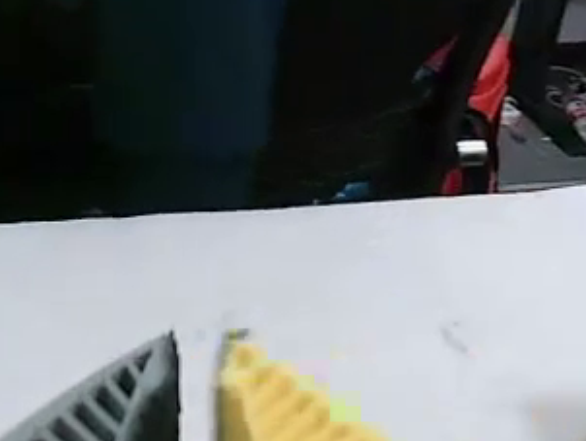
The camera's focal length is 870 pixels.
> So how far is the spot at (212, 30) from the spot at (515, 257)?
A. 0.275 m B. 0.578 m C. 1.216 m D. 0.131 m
A
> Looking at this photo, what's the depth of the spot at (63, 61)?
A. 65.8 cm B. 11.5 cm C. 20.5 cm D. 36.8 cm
A
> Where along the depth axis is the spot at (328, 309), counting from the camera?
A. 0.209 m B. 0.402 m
B
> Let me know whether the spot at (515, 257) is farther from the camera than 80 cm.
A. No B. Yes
A
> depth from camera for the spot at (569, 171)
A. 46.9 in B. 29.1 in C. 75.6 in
C
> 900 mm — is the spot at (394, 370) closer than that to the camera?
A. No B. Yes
B
